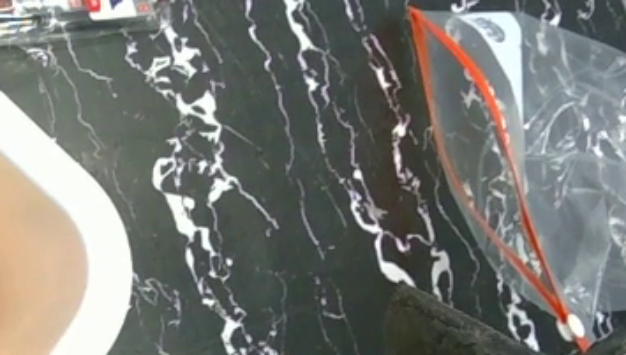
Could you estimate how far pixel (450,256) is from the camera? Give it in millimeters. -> 571
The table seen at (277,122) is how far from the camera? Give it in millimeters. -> 502
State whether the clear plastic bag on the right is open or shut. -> Open
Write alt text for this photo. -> A clear plastic bag with an orange-red zipper lies on a black marble-patterned surface, with part of a white-rimmed object at the left.
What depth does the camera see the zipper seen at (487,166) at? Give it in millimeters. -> 614
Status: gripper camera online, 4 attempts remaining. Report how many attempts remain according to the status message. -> There are 4 attempts remaining.
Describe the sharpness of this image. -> The image is somewhat soft and blurry, with little fine detail.
